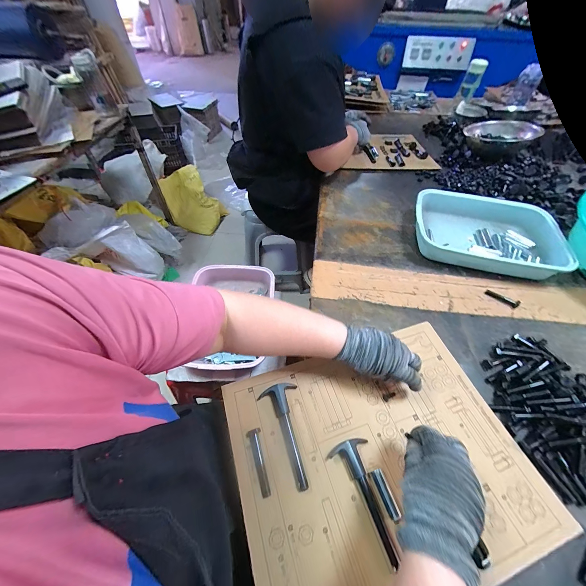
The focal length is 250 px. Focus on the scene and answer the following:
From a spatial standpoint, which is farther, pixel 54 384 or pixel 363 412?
pixel 363 412

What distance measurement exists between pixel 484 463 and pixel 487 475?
0.044 ft

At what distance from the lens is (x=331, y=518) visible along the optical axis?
0.30 m

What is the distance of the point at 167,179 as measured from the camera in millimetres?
1922

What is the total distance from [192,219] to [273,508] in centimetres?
192.2

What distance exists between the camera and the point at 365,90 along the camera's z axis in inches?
50.14

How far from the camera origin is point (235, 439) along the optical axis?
341 millimetres

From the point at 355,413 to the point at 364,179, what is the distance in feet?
2.46

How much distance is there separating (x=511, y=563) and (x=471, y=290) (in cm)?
42.8

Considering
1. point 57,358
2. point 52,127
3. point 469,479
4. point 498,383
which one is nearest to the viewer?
point 57,358

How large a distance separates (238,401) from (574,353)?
60.5 cm

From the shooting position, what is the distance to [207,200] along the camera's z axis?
6.290ft

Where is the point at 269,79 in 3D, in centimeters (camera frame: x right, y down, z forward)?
(-6.2, -56.2, 65.8)

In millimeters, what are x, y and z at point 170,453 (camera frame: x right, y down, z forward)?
(-101, 132, 205)

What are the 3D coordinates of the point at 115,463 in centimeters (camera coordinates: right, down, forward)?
(-11.7, 11.2, 16.4)

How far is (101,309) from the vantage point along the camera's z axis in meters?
0.18

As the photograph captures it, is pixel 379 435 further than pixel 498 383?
No

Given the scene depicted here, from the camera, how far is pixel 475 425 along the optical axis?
366 millimetres

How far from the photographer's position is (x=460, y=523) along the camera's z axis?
219mm

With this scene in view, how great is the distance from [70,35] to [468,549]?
2938mm

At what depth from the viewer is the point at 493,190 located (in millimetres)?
770

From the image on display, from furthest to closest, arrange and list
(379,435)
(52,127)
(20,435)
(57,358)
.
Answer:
(52,127) → (379,435) → (57,358) → (20,435)

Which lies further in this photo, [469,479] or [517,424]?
[517,424]
